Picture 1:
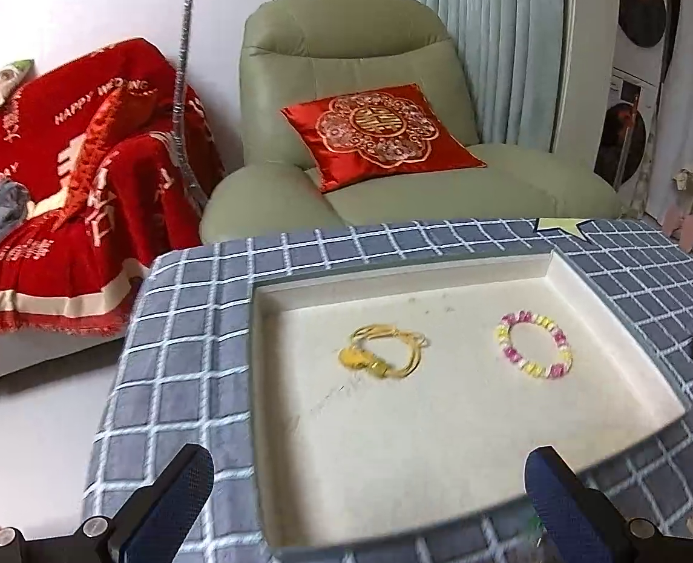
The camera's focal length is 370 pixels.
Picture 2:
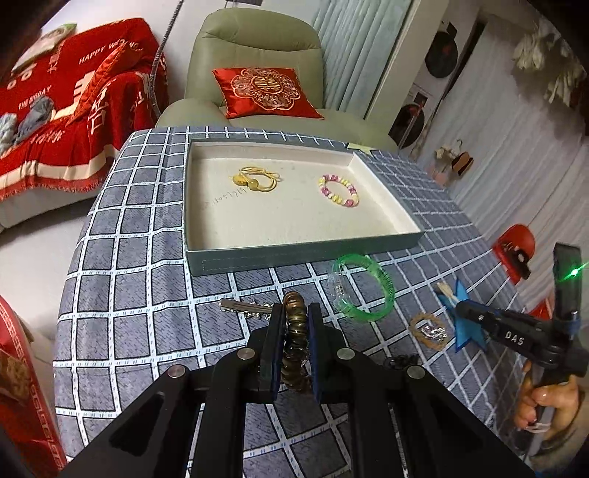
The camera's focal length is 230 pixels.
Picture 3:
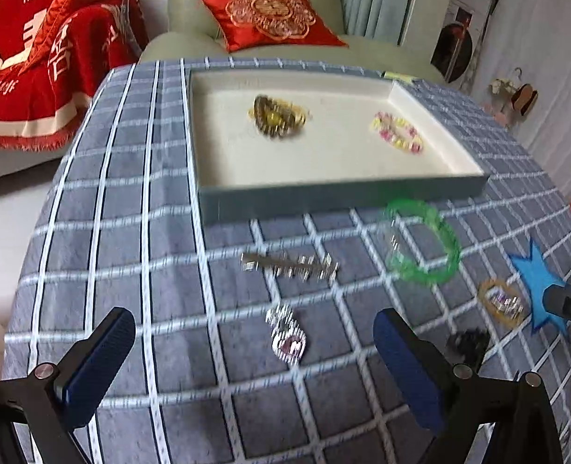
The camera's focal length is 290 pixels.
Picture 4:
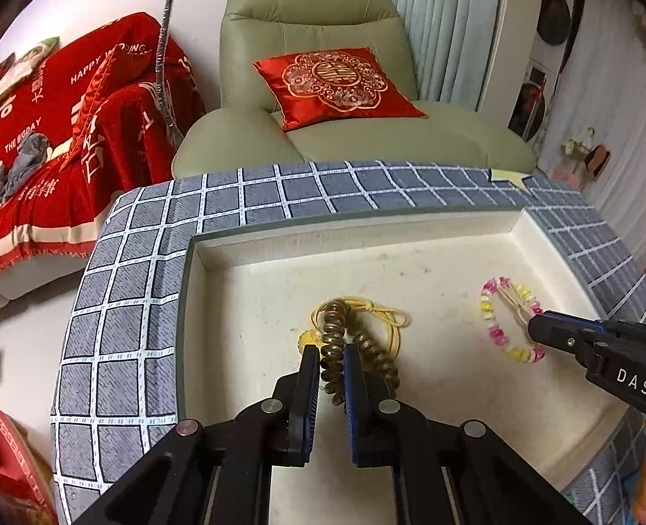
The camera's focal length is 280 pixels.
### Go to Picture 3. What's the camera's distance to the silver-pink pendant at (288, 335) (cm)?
15.6 cm

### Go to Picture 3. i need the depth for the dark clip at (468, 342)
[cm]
15.3 cm

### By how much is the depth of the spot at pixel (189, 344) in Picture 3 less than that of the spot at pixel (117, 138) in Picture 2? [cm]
38.3 cm

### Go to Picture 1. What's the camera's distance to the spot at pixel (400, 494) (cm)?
18.1 cm

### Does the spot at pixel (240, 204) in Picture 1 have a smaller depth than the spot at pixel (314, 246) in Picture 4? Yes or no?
No

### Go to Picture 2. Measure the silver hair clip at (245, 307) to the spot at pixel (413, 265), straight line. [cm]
22.5 cm

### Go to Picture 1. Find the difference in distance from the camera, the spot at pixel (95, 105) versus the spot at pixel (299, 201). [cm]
33.6 cm

